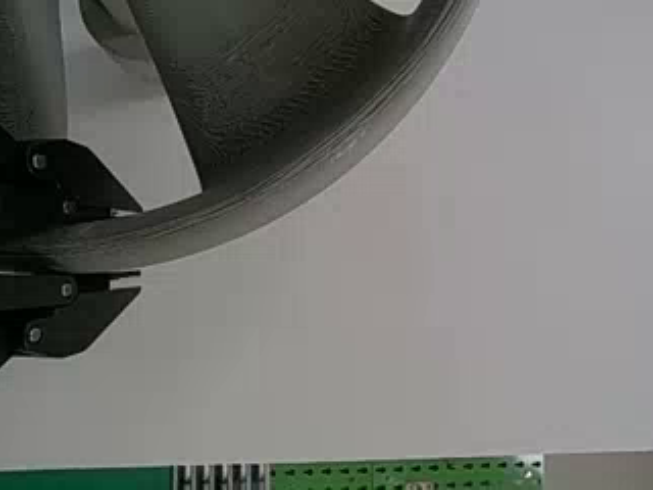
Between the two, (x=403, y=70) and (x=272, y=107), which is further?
(x=272, y=107)

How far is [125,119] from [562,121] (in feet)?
1.076

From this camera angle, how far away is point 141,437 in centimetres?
30.6

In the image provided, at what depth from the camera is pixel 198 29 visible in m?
0.137

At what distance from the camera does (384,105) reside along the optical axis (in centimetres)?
11.9

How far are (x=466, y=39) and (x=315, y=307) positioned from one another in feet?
0.765

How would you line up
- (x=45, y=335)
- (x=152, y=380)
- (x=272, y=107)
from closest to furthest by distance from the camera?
(x=45, y=335) → (x=272, y=107) → (x=152, y=380)

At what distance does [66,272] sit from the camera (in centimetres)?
11.9

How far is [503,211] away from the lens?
0.336m

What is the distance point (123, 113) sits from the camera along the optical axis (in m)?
0.313

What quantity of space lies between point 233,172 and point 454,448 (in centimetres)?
28.5

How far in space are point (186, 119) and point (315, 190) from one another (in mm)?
51

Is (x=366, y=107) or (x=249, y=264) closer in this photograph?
(x=366, y=107)

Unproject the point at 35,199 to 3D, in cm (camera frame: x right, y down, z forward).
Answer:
(-7.3, -1.2, 10.8)

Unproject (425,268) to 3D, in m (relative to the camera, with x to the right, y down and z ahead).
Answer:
(0.073, 0.017, 0.329)

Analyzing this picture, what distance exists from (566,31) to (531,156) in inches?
4.08

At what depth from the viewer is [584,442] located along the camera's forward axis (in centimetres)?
33.7

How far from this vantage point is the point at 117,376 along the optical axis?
306 mm

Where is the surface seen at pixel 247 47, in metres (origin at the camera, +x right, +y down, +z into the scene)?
(-0.025, -0.062, 0.139)

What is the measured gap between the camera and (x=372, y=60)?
12.8 centimetres

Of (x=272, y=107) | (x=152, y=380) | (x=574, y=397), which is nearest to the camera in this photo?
(x=272, y=107)

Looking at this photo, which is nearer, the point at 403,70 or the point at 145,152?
the point at 403,70

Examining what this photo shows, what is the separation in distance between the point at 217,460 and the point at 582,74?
40.2cm
